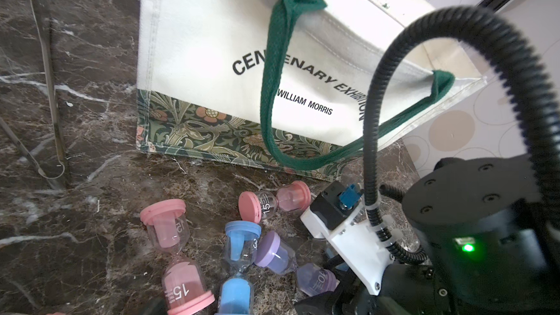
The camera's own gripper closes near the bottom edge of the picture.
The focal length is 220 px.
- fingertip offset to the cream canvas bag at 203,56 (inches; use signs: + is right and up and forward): (-2.2, 3.9, 5.8)
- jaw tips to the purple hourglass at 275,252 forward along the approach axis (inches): 5.3
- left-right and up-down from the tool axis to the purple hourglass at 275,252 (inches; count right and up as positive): (0.3, -3.6)
